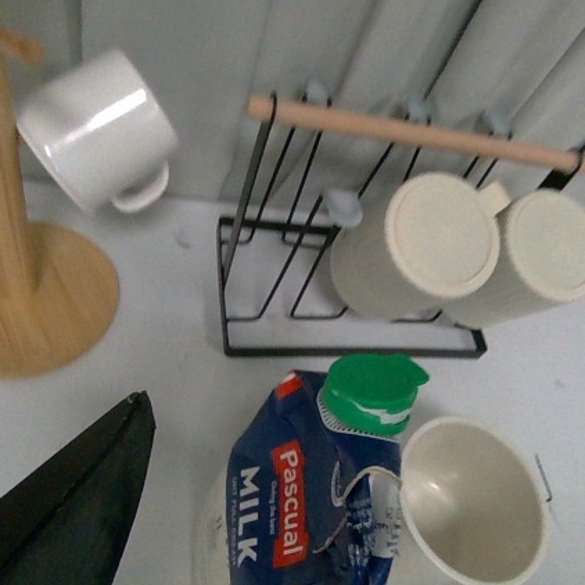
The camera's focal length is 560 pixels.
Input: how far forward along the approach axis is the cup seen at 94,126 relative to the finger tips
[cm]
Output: 21.0 cm
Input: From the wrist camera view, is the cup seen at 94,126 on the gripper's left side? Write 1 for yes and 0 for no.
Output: 1
